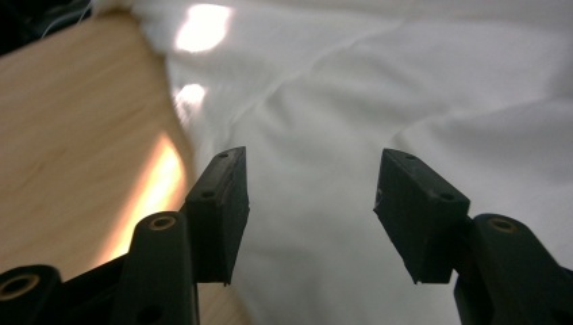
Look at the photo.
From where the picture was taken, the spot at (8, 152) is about 25.2 cm away.
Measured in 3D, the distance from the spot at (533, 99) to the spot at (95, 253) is 31.9 cm.
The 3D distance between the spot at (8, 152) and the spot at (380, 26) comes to 34.7 cm.
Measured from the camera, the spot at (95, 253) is 18.9 cm away.
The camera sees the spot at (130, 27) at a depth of 33.6 cm.
